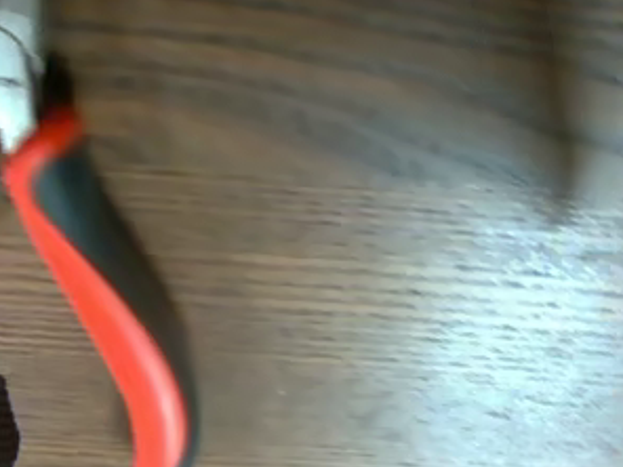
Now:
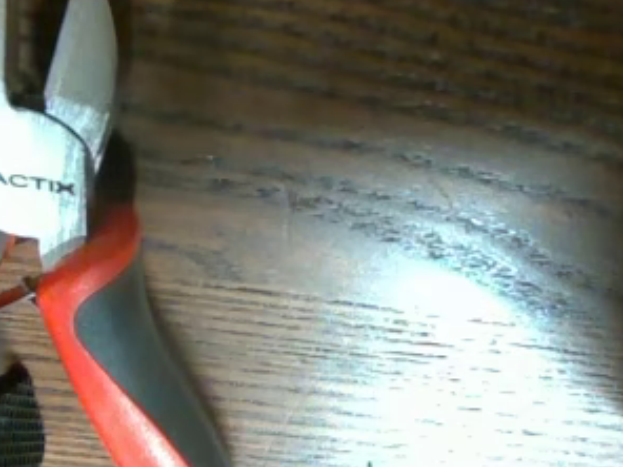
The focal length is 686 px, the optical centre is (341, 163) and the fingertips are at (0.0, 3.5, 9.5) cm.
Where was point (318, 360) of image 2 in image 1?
[246, 231]
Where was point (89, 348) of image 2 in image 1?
[49, 215]
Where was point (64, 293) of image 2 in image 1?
[24, 167]
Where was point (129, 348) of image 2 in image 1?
[78, 213]
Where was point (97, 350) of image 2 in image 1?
[56, 217]
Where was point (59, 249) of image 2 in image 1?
[19, 137]
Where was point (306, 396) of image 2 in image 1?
[244, 265]
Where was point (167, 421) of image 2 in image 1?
[117, 277]
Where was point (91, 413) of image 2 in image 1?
[60, 278]
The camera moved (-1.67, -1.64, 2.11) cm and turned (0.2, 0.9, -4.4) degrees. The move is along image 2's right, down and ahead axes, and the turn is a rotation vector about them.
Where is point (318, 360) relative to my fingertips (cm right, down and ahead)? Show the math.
Match in image 1: (246, 231)
Lens distortion: small
With the camera's turn undone = (246, 231) rotated by (-0.2, -0.9, 4.4) degrees = (230, 226)
Disparity in y = 226 − 360 = -134 px
Pixels from centre = 226 − 163 = 63 px
Depth = (focal length × move down − pixels from centre × move ahead) ÷ disparity = (686 × (-1.64) − 63 × 2.11) ÷ (-134) = (-1125.04 − 132.93) ÷ (-134) = -1257.97 ÷ (-134) = 9.4 cm
Right of the camera = (x − centre x) × depth ÷ focal length = (318 − 341) × 9.4 ÷ 686 = -0.3 cm
Down from the camera = (y − centre y) × depth ÷ focal length = (360 − 163) × 9.4 ÷ 686 = 2.7 cm
Offset = (right, down, depth) − fingertips = (-0.3, 2.7, 9.4) − (0.0, 3.5, 9.5) = (-0.3, -0.8, -0.1) cm
Between the fingers? yes
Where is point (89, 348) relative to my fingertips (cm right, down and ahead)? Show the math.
Match in image 1: (49, 215)
Lens distortion: small
With the camera's turn undone = (49, 215) rotated by (-0.2, -0.9, 4.4) degrees = (33, 195)
Disparity in y = 195 − 348 = -153 px
Pixels from centre = 195 − 163 = 32 px
Depth = (focal length × move down − pixels from centre × move ahead) ÷ disparity = (686 × (-1.64) − 32 × 2.11) ÷ (-153) = (-1125.04 − 67.52) ÷ (-153) = -1192.56 ÷ (-153) = 7.8 cm
Right of the camera = (x − centre x) × depth ÷ focal length = (89 − 341) × 7.8 ÷ 686 = -2.9 cm
Down from the camera = (y − centre y) × depth ÷ focal length = (348 − 163) × 7.8 ÷ 686 = 2.1 cm
Offset = (right, down, depth) − fingertips = (-2.9, 2.1, 7.8) − (0.0, 3.5, 9.5) = (-2.9, -1.4, -1.7) cm
Between the fingers? no
